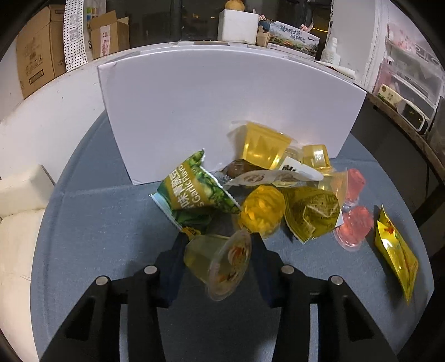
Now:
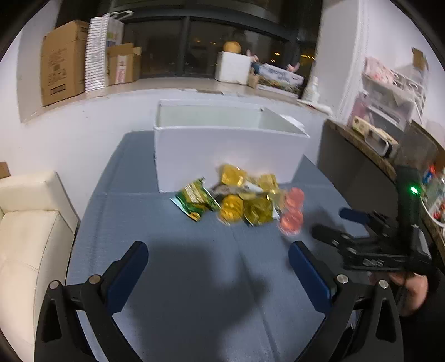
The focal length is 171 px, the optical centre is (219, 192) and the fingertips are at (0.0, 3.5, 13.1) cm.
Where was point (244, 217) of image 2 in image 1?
[286, 227]
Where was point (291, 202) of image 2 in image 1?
[349, 193]
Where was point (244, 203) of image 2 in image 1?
[286, 202]
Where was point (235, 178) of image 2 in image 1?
[271, 153]
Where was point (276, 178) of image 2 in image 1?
[327, 152]
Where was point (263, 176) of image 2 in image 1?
[306, 147]
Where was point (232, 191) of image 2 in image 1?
[269, 181]
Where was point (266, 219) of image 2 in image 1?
[326, 230]
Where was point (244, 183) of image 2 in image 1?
[284, 161]
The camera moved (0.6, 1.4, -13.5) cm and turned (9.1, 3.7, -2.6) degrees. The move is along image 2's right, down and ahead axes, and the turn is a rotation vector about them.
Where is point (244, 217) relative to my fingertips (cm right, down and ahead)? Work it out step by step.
Match in image 1: (286, 227)
Lens distortion: small
Corrected for the turn = (286, 227) rotated by (-9.1, -3.7, 2.6) degrees = (274, 258)
Shift in y = 258 - 217 = 41 px
Pixels from centre = 258 - 192 = 66 px
Depth = (focal length * move down - pixels from centre * move ahead) / shift = (171 * 1.4 - 66 * (-13.5)) / 41 = (239.4 - (-891)) / 41 = 1130.4 / 41 = 27.6 cm
Right of the camera = (x - centre x) * depth / focal length = (244 - 219) * 27.6 / 171 = 4.0 cm
Down from the camera = (y - centre y) * depth / focal length = (217 - 192) * 27.6 / 171 = 4.0 cm
From the fingertips = (right, down, depth) - fingertips = (4.0, 4.0, 27.6) - (0.0, 3.5, 13.1) = (4.0, 0.5, 14.5) cm
Between the fingers? no
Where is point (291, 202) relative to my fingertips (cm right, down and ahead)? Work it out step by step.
Match in image 1: (349, 193)
Lens distortion: too large to triangulate
Depth by eye ~ 30.1 cm
Right of the camera ~ 13.4 cm
Down from the camera ~ 1.8 cm
From the fingertips = (right, down, depth) - fingertips = (13.4, 1.8, 30.1) - (0.0, 3.5, 13.1) = (13.4, -1.7, 17.0) cm
Between the fingers? no
